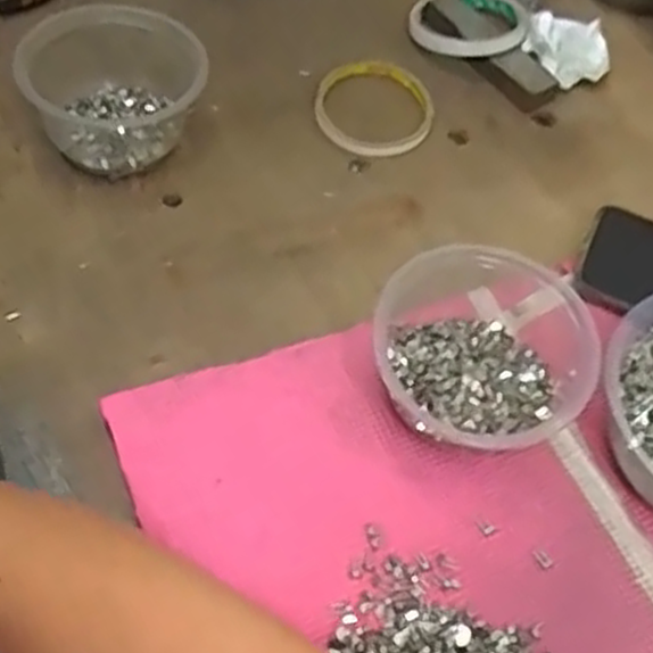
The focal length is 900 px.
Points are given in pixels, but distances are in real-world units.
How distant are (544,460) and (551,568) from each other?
0.059 meters

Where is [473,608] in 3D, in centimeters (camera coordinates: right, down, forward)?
(7.0, 13.5, 43.7)

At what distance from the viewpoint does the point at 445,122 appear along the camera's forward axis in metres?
0.636

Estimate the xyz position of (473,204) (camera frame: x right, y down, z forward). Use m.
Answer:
(0.096, -0.080, 0.595)

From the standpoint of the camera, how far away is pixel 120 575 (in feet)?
1.164

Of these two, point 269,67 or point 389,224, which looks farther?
point 269,67

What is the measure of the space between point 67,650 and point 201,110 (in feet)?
1.232

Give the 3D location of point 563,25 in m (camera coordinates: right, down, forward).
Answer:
(0.171, -0.217, 0.658)

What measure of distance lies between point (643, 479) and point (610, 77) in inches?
13.52

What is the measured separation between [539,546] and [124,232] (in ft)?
0.984

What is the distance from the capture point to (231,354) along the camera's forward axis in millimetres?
512

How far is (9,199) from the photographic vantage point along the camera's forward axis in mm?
553

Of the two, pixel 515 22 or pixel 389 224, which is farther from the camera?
pixel 515 22

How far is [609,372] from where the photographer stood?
462 mm

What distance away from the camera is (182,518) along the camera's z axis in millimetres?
446

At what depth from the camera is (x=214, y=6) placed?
2.283 ft

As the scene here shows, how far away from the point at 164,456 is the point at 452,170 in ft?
0.931

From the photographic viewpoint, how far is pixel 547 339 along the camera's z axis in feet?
1.745

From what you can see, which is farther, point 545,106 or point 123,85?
point 545,106

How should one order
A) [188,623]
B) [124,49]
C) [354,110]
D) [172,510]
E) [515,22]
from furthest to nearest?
[515,22]
[354,110]
[124,49]
[172,510]
[188,623]

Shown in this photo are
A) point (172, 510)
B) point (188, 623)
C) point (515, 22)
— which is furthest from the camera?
point (515, 22)

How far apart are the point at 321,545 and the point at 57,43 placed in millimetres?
332

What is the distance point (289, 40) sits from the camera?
2.169 ft
